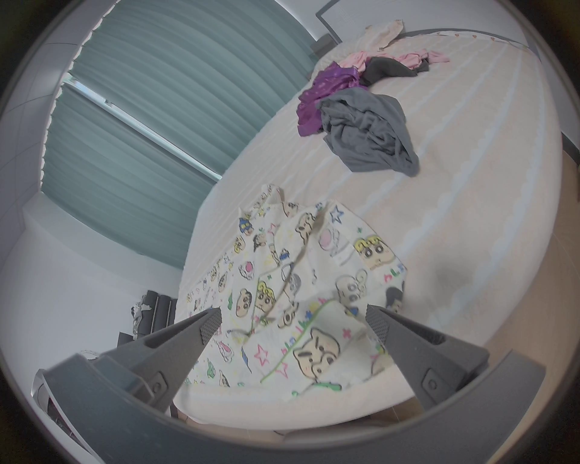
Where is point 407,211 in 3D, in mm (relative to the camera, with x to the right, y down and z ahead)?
(137, -25, 155)

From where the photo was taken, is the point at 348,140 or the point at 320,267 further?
the point at 348,140

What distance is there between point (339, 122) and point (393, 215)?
0.746 ft

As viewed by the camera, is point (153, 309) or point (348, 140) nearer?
point (348, 140)

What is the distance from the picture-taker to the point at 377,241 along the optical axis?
0.157 meters

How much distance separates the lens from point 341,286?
16.5 centimetres

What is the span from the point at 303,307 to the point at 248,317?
0.497ft

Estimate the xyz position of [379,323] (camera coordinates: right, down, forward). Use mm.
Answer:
(50, 51, 73)

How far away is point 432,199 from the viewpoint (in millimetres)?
137

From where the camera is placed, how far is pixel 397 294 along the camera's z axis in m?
0.120

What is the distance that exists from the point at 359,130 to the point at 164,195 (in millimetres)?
1951

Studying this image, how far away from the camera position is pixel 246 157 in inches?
36.11

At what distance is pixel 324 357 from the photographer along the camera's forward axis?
4.29 inches

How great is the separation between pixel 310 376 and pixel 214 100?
1.778 metres

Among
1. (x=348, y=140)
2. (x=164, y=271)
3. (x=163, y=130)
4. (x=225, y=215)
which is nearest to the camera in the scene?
(x=348, y=140)

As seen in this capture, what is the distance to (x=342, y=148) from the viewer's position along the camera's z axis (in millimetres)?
244

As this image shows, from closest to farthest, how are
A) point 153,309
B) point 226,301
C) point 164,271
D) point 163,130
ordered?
point 226,301 < point 163,130 < point 153,309 < point 164,271

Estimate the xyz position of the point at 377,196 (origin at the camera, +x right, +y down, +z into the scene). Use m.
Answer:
(0.118, -0.048, 0.192)

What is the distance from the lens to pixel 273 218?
0.286 meters

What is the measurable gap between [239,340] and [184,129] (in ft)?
5.610

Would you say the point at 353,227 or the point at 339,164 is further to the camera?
the point at 339,164

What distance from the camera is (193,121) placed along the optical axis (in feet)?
3.656

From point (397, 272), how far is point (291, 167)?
35.9 centimetres
